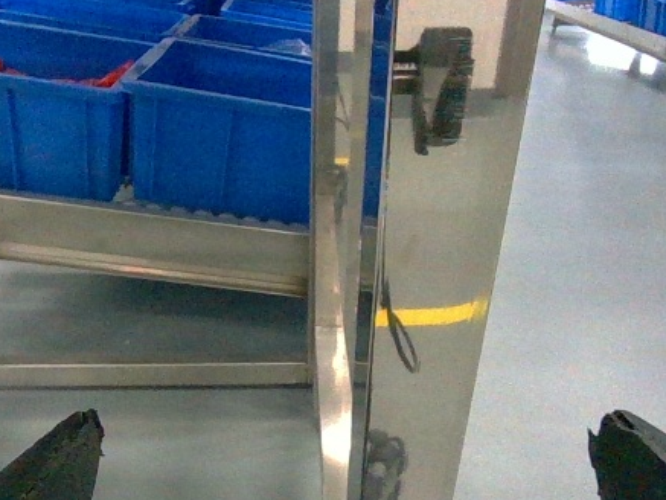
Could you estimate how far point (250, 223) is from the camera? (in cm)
87.8 centimeters
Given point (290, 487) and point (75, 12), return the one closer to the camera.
point (290, 487)
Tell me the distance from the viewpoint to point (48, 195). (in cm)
82.9 centimeters
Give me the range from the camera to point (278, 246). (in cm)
87.5 centimeters
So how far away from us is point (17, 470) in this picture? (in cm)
8.0 centimeters
